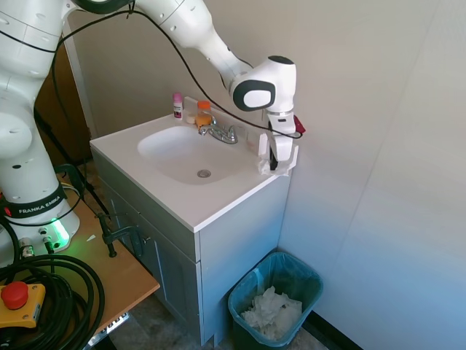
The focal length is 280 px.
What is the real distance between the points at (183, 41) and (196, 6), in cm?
7.5
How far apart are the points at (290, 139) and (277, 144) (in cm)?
3.5
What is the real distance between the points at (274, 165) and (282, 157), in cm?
12.1
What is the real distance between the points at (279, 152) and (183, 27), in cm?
38.4
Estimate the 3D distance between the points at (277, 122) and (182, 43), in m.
0.304
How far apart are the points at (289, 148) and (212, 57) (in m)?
0.313
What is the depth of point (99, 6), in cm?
47.5
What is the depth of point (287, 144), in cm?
76.2
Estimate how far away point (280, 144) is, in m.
0.761
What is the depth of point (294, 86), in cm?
73.6
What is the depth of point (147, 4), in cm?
55.2
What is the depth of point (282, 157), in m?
0.783
